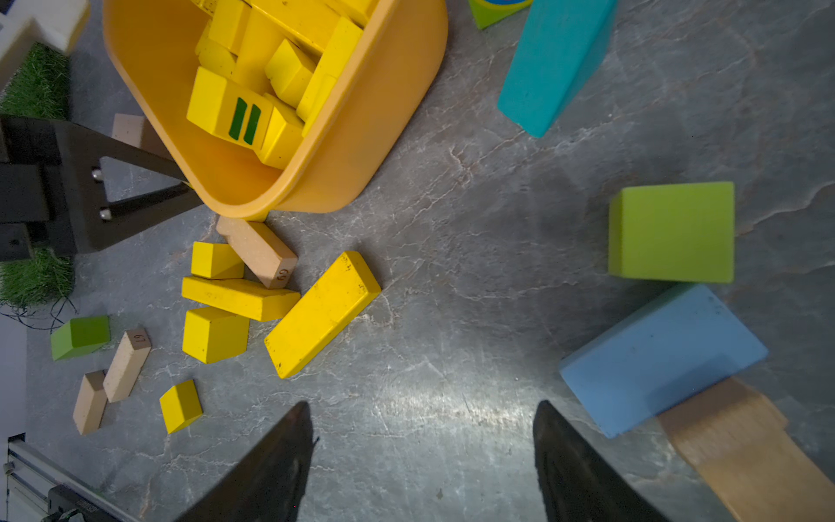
[request] If the lime-green block at pixel (x=671, y=223) gets towed away from the middle of the image, which side goes last, left or right?
[reply] left
[request] If the robot collected items in top-down order as shown in the photo, which of the lime-green block at pixel (x=671, y=223) or the blue block at pixel (x=683, y=343) would be collected later?
[reply] the blue block
